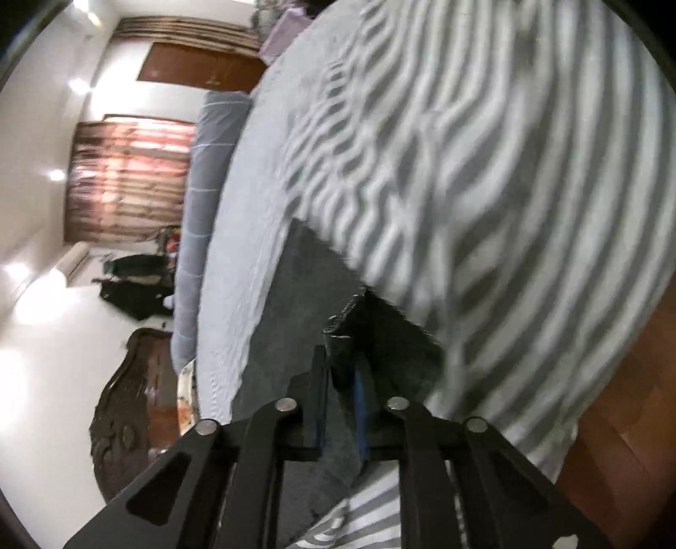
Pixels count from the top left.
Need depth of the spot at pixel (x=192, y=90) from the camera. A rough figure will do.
2.3 m
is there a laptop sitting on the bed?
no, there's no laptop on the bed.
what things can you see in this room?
a bed, striped fabric, dark grey cloth, a pillow, curtains, ceiling lights, a carved wooden headboard and the gripper
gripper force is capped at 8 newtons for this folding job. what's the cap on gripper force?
8 newtons
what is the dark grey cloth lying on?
the dark grey cloth is lying on the bed.
